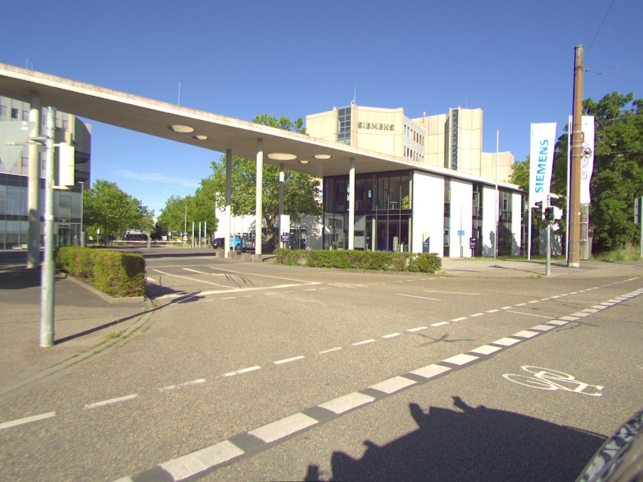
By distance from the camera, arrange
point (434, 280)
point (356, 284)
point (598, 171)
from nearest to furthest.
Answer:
1. point (356, 284)
2. point (434, 280)
3. point (598, 171)

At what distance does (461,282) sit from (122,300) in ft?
34.7

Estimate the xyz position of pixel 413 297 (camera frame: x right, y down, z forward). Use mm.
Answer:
(2370, 1391, 10468)

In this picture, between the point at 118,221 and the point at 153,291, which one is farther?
the point at 118,221

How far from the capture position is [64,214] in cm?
4615

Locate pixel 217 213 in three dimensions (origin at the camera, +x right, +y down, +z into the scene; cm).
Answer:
(-1691, -425, 6414)

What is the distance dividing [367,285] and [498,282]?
4.66 metres

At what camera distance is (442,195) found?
38439 millimetres

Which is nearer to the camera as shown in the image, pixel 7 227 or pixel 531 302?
pixel 531 302

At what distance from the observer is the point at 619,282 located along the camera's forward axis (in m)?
14.0

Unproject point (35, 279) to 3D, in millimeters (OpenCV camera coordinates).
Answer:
(-9655, 1248, 13093)

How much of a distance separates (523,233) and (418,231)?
852 inches

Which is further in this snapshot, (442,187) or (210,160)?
(210,160)

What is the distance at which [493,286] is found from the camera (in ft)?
41.8

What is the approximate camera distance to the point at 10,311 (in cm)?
764

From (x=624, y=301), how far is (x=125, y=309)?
11.5 meters

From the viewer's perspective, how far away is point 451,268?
19.5m

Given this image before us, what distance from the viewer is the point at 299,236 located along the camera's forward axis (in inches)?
2169

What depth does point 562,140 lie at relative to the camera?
3230cm

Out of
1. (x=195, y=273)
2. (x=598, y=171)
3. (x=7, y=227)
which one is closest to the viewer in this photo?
(x=195, y=273)

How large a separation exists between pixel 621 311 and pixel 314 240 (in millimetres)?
45846

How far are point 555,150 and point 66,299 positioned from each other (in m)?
35.6

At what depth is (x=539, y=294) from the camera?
10.8m
